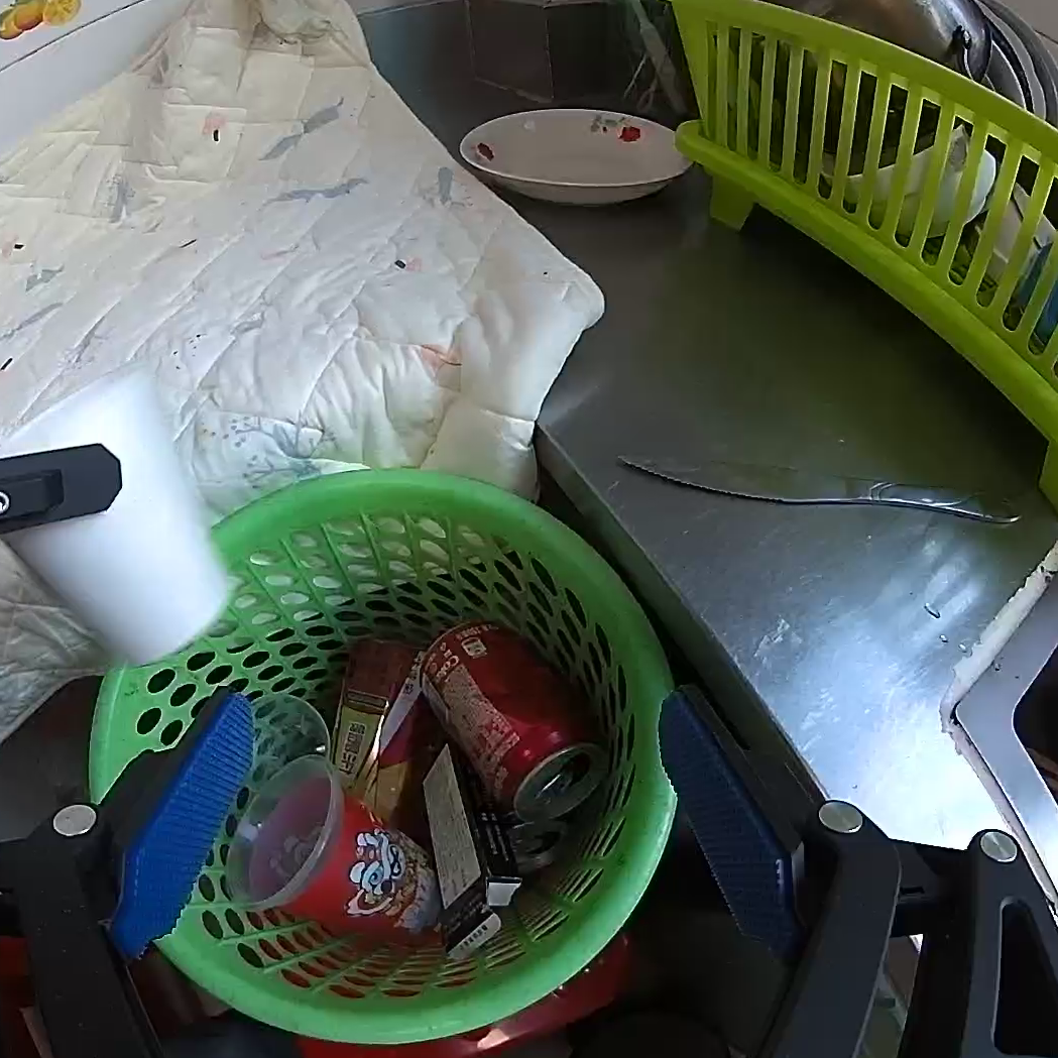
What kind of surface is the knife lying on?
It is lying on a shiny metal countertop.
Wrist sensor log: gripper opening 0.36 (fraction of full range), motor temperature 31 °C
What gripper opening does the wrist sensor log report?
The gripper opening is 0.36 of its full range.
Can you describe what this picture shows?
A gripper with blue pads is held over a green basket of discarded cans, cups and boxes, beside a metal counter with a knife, a plate and a dish rack.
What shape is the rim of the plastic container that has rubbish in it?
Round
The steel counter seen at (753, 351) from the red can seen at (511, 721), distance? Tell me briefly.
Around 23.4 centimeters.
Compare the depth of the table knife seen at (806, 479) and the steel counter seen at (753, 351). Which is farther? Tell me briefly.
The steel counter, it's more distant.
